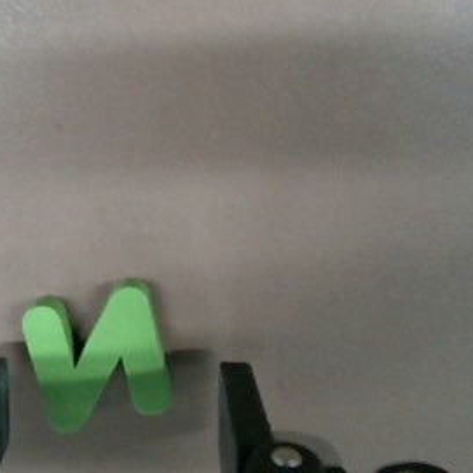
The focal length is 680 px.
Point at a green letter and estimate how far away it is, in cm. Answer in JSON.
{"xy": [126, 335], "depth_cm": 15.6}
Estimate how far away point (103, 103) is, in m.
0.15
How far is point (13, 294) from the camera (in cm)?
16.1
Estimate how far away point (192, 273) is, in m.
0.16
